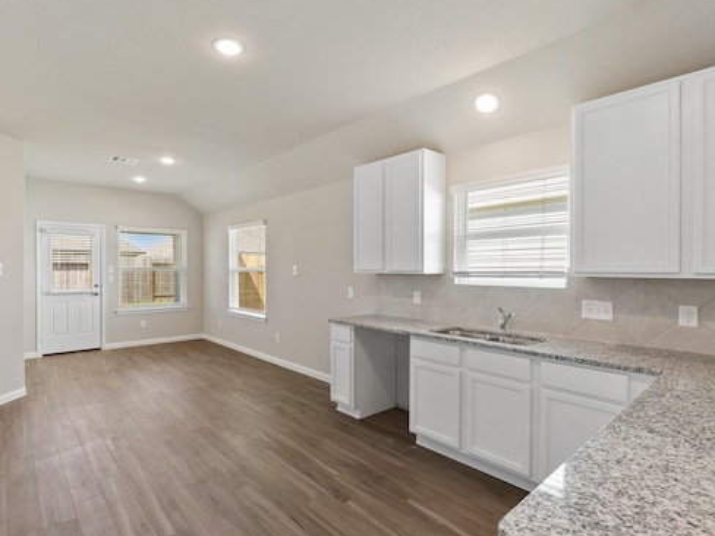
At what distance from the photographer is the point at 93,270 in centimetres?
623

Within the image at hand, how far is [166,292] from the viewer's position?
281 inches

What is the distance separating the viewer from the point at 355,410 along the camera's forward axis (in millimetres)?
3775

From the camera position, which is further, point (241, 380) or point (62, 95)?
point (241, 380)

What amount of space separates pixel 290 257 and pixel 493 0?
3.84 meters

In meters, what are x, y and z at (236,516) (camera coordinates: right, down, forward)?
(-0.67, 1.37, 2.25)

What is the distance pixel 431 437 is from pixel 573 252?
160cm

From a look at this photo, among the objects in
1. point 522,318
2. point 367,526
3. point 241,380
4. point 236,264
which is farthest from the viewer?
point 236,264

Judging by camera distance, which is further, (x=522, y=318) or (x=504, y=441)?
(x=522, y=318)

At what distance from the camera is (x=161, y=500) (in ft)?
7.72

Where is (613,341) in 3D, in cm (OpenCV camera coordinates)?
(161, 47, 285)

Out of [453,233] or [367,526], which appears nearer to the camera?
[367,526]

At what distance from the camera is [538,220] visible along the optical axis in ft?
10.7

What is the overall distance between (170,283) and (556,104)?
21.3 ft

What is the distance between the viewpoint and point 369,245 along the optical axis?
12.9ft

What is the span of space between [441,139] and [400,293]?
1.44m

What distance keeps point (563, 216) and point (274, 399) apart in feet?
10.0

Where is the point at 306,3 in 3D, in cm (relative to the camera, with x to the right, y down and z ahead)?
(-26, -132, 207)

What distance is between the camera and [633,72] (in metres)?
2.51

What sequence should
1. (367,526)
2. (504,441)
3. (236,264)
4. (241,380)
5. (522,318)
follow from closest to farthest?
(367,526)
(504,441)
(522,318)
(241,380)
(236,264)

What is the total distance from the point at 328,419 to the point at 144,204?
5124 mm

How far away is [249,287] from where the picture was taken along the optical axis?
6.47 metres

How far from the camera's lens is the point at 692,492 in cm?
95
